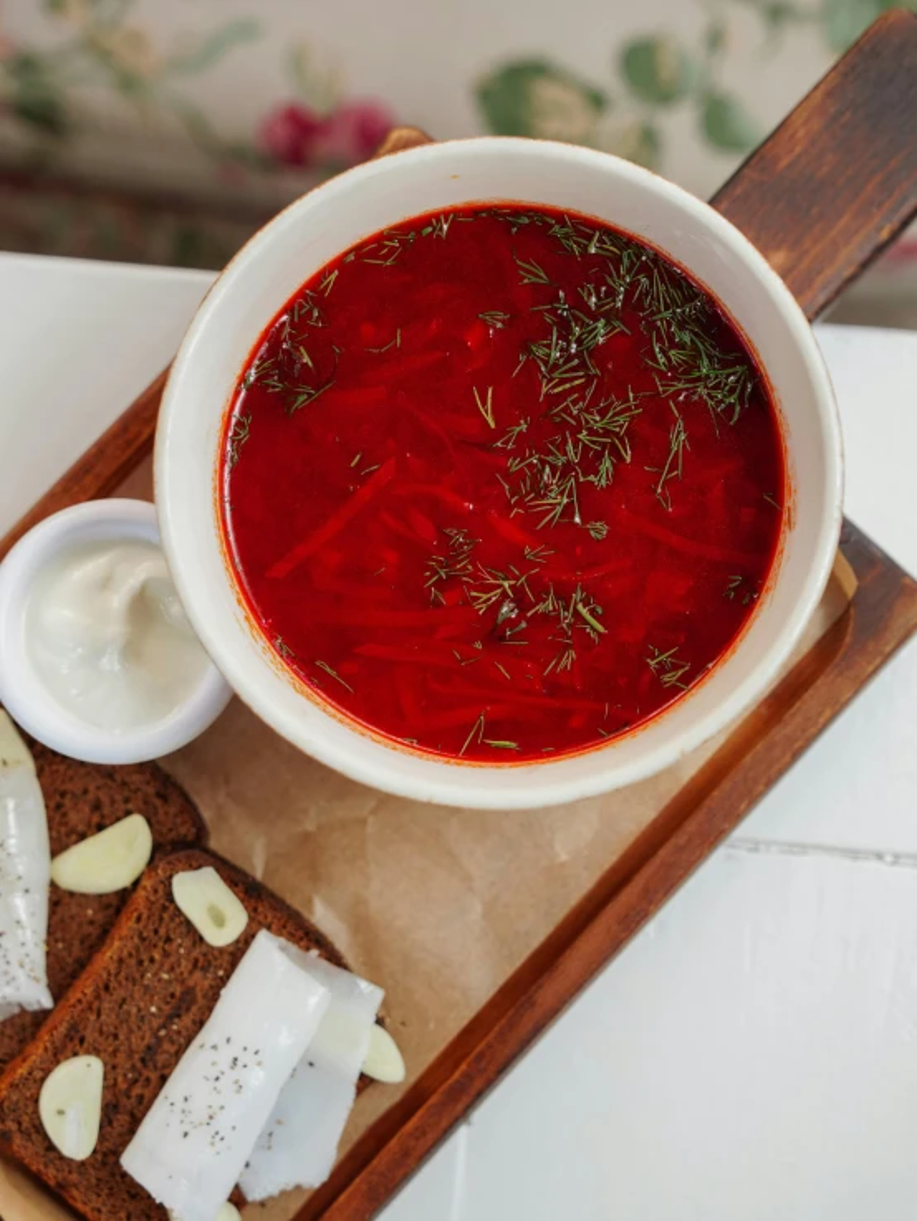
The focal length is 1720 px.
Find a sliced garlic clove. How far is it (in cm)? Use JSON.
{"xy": [73, 1106], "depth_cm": 45.6}
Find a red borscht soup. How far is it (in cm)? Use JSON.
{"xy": [504, 482], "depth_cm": 38.0}
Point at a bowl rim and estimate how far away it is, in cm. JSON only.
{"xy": [482, 776], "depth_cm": 37.8}
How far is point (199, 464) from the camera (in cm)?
38.0
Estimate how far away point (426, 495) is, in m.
0.381
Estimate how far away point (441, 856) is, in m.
0.458
